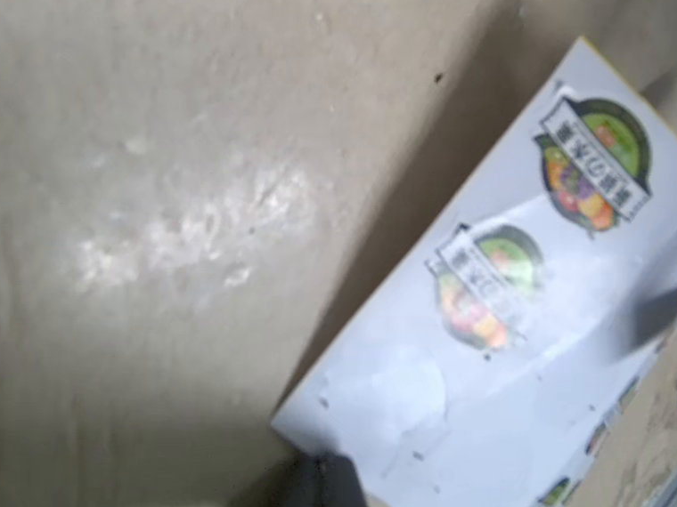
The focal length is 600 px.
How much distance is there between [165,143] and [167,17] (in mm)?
13

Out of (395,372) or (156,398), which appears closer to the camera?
(156,398)

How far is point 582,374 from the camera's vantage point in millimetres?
111

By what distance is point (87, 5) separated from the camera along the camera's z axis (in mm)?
57

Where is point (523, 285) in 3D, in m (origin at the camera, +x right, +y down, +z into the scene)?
(0.030, 0.004, 0.100)

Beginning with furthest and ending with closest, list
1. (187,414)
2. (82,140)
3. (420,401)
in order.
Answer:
(420,401) > (187,414) > (82,140)

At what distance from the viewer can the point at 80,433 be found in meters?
0.072

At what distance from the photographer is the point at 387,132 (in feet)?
0.292

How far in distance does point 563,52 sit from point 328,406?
7.6 cm

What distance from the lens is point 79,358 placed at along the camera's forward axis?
6.9 cm

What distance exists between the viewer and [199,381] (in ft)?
0.267

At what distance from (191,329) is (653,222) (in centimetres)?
7.8

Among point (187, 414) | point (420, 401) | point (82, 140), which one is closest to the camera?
point (82, 140)

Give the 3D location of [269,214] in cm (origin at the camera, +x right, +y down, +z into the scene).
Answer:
(-0.9, -0.5, 8.0)

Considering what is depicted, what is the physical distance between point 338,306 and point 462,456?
3.6 cm

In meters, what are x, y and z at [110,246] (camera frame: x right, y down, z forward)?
(-0.025, -0.001, 0.067)

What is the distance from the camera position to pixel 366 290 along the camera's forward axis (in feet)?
0.319

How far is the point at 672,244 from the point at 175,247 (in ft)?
0.280

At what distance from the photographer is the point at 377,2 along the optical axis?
3.14 inches

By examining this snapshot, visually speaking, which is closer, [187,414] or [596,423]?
[187,414]

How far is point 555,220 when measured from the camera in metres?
0.098

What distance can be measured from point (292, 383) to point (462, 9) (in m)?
0.060

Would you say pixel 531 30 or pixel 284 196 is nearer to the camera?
pixel 284 196
